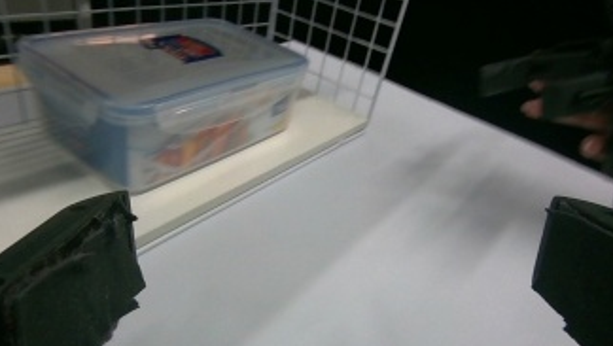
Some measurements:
How far from the camera would you say the spot at <396, 235> is?
I'd say 32.0 cm.

How far is the spot at <258, 301> from me, looking through this camera?
Around 23.8 cm.

Please compute the straight-line distance between the spot at <313, 150> and the spot at <258, 301>.
About 17.6 cm, straight-line.

closer one? the spot at <237, 104> / the spot at <509, 220>
the spot at <237, 104>

depth check: the spot at <235, 104> beyond the spot at <313, 150>? Answer yes or no.
no

If you measured straight from the spot at <328, 190> to the spot at <396, 235> with a ruler, what would you get?
Close to 7.0 cm.

